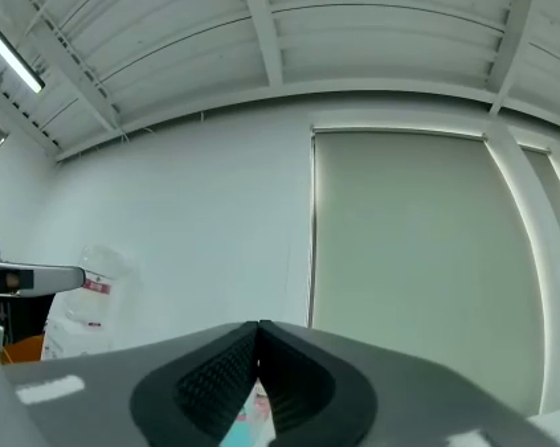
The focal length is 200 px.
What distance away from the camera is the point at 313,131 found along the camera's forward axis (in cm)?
150.4

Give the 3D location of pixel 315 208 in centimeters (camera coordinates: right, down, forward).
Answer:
(22.0, -9.3, 122.3)

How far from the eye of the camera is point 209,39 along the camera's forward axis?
1131 millimetres

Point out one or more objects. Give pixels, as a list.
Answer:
- teal bottle (236, 446)

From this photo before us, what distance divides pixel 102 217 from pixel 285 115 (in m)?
1.74

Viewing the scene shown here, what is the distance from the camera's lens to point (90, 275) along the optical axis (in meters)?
0.80

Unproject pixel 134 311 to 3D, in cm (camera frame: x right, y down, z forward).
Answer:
(-81.0, 50.6, 90.5)

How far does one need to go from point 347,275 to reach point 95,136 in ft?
9.91

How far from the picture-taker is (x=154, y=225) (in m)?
1.16

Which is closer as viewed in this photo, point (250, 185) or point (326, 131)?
point (250, 185)

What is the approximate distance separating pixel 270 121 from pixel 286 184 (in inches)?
26.18

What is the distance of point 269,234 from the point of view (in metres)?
1.01

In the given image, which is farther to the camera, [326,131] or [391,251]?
[326,131]

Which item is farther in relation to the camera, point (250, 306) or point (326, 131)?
point (326, 131)

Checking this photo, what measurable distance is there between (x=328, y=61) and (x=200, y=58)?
40.31 inches

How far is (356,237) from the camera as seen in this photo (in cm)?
109.9

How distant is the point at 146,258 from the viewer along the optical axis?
105.5 centimetres

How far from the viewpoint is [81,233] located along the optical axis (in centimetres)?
127.7
